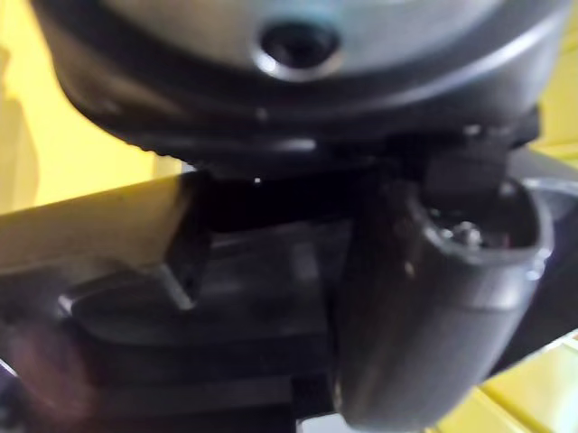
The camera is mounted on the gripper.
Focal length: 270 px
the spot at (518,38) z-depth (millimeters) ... 36
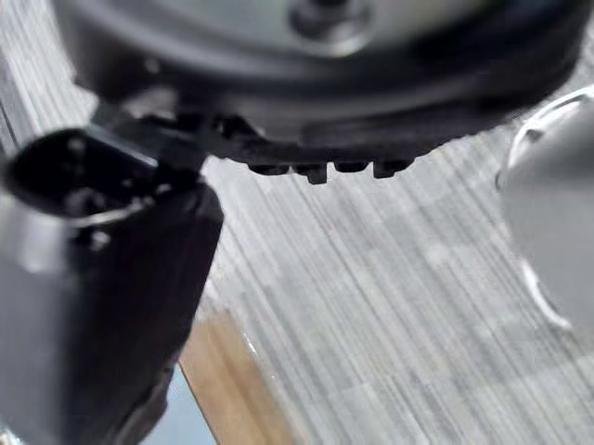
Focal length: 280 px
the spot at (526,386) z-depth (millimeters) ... 581
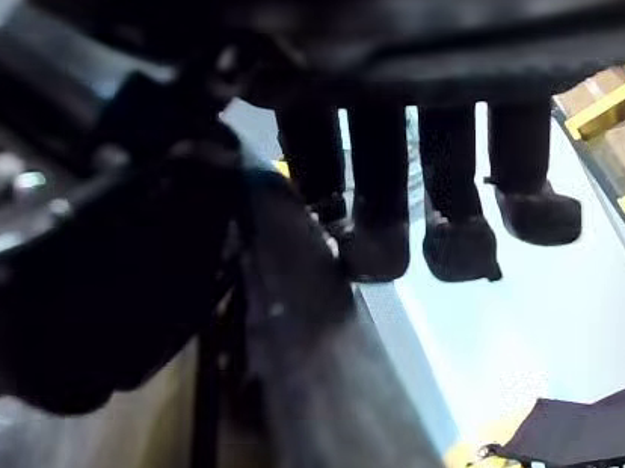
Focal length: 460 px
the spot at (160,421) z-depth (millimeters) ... 74
